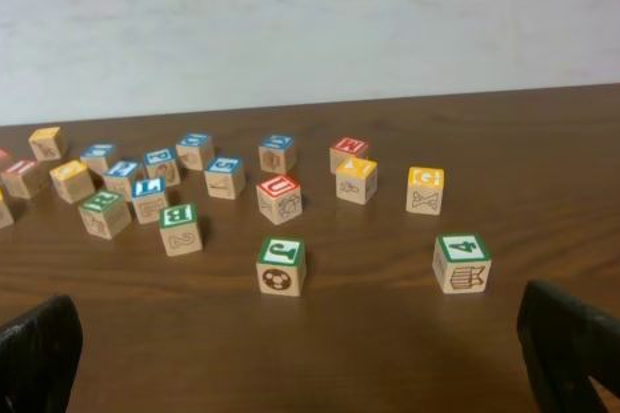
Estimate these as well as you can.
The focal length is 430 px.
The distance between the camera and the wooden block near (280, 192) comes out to 15 in.
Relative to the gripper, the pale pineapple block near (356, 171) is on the right.
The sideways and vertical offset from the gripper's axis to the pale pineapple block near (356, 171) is 2 in to the right and 4 in down.
